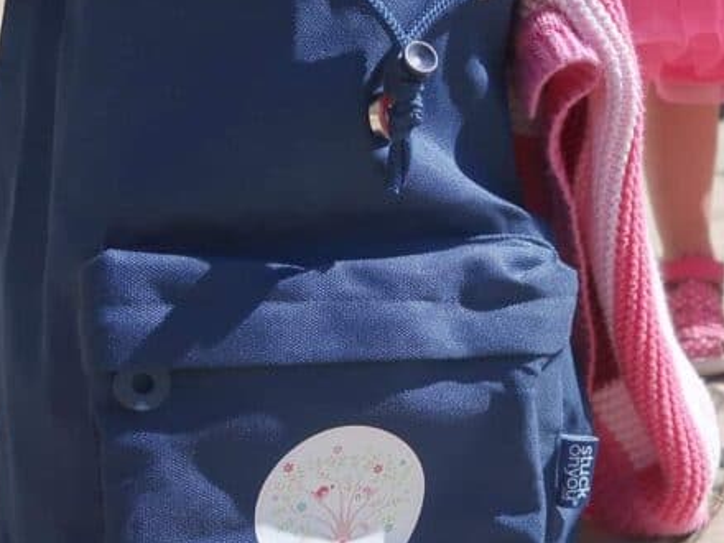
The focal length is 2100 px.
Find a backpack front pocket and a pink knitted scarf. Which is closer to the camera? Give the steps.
Backpack front pocket: at (323, 440), depth: about 98.4 cm
Pink knitted scarf: at (603, 227), depth: about 108.5 cm
Comparison: 98.4 < 108.5
Answer: backpack front pocket
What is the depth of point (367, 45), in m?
0.98
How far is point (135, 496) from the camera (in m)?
0.95
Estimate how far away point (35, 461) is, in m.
0.98
